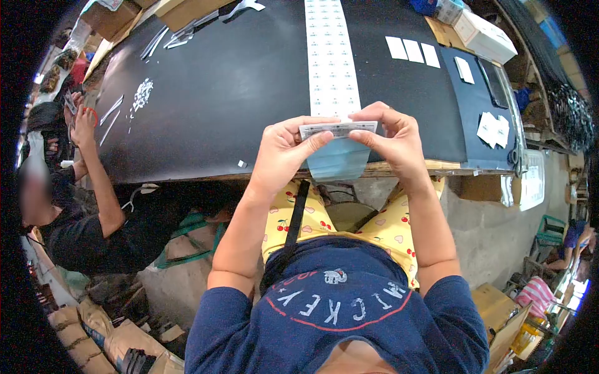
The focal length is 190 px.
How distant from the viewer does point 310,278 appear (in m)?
0.278

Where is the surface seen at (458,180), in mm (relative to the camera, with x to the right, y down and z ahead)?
(998, -30, 1007)

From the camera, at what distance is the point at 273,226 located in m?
0.441

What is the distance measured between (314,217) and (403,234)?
0.218 meters

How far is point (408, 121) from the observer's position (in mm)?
212

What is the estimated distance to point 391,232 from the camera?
40.9cm

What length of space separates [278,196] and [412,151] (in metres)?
0.332

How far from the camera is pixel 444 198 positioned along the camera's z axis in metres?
1.066

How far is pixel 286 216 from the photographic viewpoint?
0.437 m

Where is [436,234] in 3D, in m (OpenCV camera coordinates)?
(0.203, 0.080, 0.251)

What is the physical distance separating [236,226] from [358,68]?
374 millimetres

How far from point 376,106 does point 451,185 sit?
1.170 metres

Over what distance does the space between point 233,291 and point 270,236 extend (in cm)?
20.1

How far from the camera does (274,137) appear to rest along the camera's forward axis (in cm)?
22.1

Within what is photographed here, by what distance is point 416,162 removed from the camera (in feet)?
0.707

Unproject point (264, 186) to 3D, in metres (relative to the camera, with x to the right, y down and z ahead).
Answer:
(-0.056, 0.002, 0.228)

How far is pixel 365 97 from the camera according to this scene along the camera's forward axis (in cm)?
33.7
